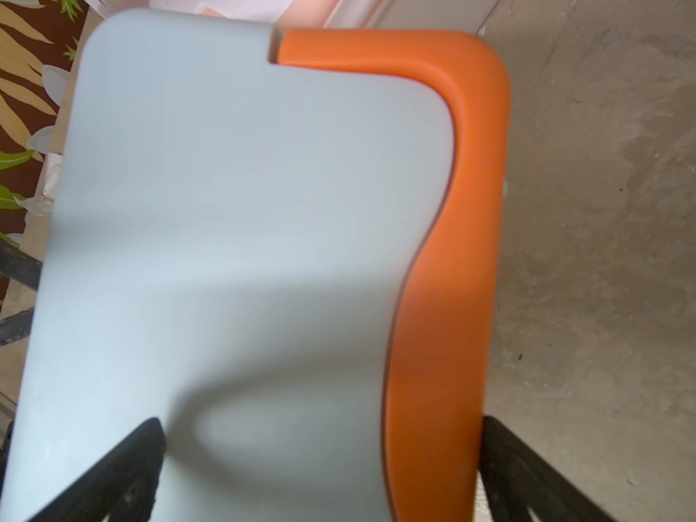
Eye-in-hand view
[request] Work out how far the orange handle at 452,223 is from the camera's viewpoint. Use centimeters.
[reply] Its depth is about 8.9 cm.
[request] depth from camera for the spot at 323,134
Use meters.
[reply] That's 0.092 m.
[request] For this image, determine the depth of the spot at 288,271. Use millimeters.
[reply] Somewhere near 90 mm.
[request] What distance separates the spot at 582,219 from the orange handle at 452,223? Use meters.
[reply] Approximately 0.198 m.
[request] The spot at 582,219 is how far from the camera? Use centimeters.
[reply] Approximately 23.5 cm.
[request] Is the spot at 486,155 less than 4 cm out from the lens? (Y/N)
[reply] N
